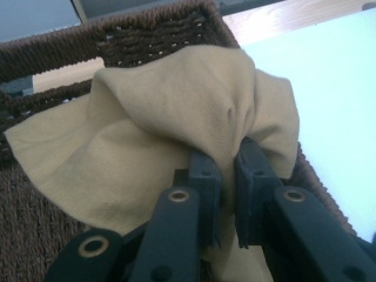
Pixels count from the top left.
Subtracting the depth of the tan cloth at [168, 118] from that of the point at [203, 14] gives 11 cm.
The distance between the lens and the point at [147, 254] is 5 cm.
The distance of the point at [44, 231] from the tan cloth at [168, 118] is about 20 cm.
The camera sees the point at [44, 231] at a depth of 22 cm.
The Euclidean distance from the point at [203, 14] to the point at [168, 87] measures 13 cm.
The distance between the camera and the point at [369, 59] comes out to 33 cm.
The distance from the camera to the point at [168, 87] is 9 cm.
